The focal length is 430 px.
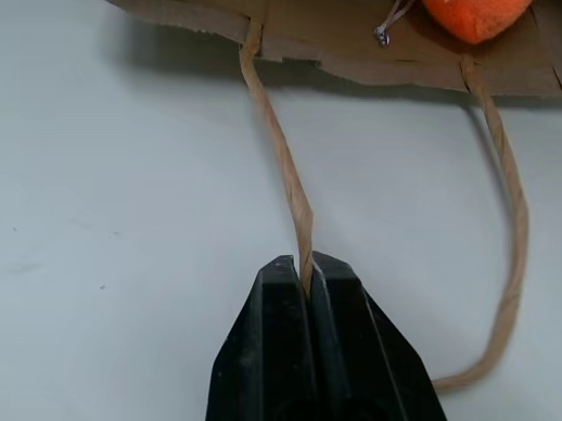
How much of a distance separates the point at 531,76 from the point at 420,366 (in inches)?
4.87

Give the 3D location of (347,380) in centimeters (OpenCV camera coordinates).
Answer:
(0.9, 2.4, 6.1)

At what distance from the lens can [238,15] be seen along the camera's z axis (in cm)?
12.7

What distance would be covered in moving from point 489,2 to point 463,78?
2.5 cm

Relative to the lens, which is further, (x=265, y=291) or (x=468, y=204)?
(x=468, y=204)

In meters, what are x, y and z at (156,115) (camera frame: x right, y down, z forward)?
(-0.040, -0.030, 0.135)

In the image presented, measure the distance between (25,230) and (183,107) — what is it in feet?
0.196

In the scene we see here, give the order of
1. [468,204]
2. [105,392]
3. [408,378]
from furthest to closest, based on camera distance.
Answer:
1. [468,204]
2. [105,392]
3. [408,378]

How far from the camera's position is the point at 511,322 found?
10.7 cm

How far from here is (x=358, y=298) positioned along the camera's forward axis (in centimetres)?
7.3

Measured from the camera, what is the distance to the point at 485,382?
0.098 metres

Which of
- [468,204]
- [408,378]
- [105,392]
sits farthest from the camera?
[468,204]

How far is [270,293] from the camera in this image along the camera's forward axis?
7.3 centimetres

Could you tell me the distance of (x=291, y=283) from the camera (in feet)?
0.250

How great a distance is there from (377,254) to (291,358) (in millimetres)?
58

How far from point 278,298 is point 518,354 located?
67 millimetres

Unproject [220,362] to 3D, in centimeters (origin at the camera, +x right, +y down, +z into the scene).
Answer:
(-0.9, 2.4, 6.6)

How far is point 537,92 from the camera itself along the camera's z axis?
5.76 inches

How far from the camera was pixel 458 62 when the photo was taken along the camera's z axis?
5.71 inches

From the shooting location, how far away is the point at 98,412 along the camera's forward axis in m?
0.087

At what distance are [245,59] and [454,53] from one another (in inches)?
2.84

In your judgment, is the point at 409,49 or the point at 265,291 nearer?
the point at 265,291

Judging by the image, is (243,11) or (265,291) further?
(243,11)
